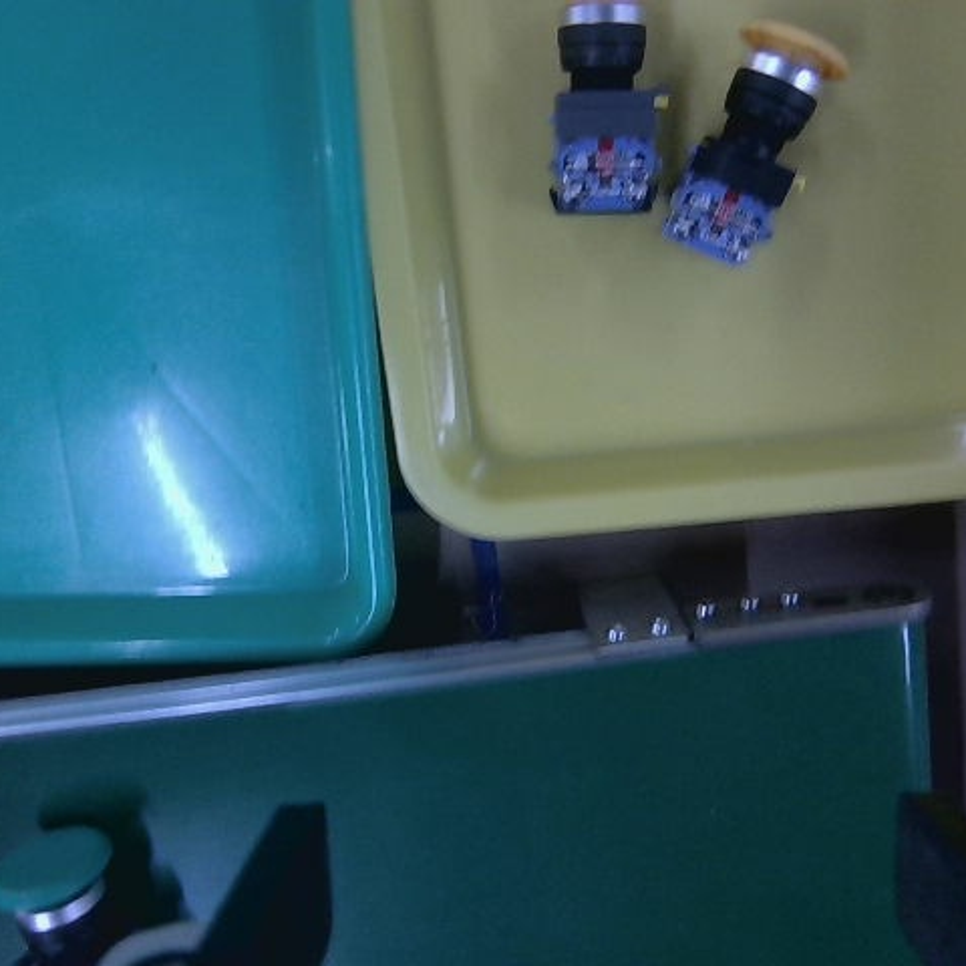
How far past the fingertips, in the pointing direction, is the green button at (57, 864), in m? 0.140 metres
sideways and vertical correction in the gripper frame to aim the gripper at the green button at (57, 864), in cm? left 17.1 centimetres / down 8.5 centimetres
